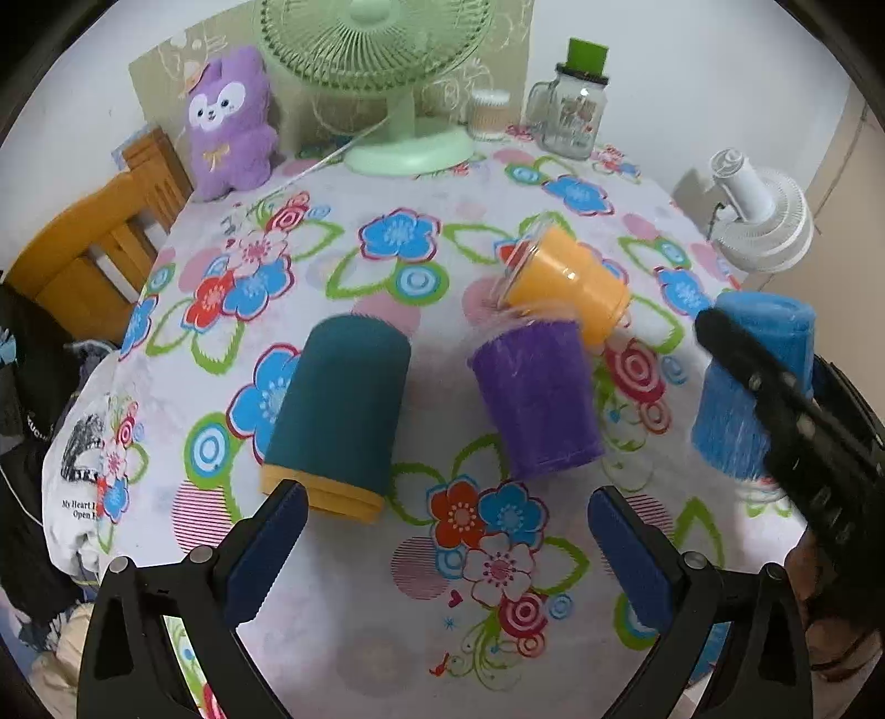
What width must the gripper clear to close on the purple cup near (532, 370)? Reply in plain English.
The real width of the purple cup near (532, 370) is roughly 5.5 cm.

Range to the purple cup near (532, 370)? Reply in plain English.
Measured from the camera, the purple cup near (532, 370) is 15.9 cm away.

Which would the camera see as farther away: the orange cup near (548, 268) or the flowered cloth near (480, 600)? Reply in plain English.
Between the orange cup near (548, 268) and the flowered cloth near (480, 600), the greater distance from the camera belongs to the orange cup.

